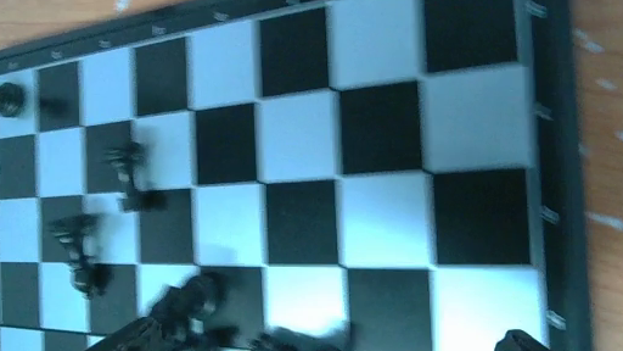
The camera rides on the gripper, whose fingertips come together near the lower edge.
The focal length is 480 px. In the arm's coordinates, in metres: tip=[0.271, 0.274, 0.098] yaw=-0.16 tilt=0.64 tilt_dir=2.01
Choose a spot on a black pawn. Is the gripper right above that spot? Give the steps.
Black pawn: at (6, 98)
Where the gripper would land: (415, 286)
Error right in the picture ≈ -0.197 m
Error up in the picture ≈ 0.080 m
Picture right, in the arm's axes = (cos(yaw), sin(yaw)) = (cos(-0.16), sin(-0.16)) = (0.987, -0.159)
Picture up, in the arm's axes = (-sin(yaw), cos(yaw)) = (0.159, 0.987)
Move = error right × picture right + error up × picture up = -0.197 × (0.987, -0.159) + 0.080 × (0.159, 0.987) = (-0.182, 0.110) m
Goal = tip + move = (0.271, 0.274) + (-0.182, 0.110) = (0.089, 0.384) m
Distance to move = √((-0.182)² + 0.110²) = 0.213 m
Lined up (within 0.02 m)? 0.213 ≥ 0.02, so no
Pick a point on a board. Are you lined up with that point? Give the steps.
Board: at (355, 128)
Where the gripper would land: (415, 286)
Error right in the picture ≈ -0.020 m
Error up in the picture ≈ 0.054 m
Picture right, in the arm's axes = (cos(yaw), sin(yaw)) = (cos(-0.16), sin(-0.16)) = (0.987, -0.159)
Picture up, in the arm's axes = (-sin(yaw), cos(yaw)) = (0.159, 0.987)
Move = error right × picture right + error up × picture up = -0.020 × (0.987, -0.159) + 0.054 × (0.159, 0.987) = (-0.011, 0.056) m
Goal = tip + move = (0.271, 0.274) + (-0.011, 0.056) = (0.260, 0.330) m
Distance to move = √((-0.011)² + 0.056²) = 0.057 m
Lined up (within 0.02 m)? 0.057 ≥ 0.02, so no
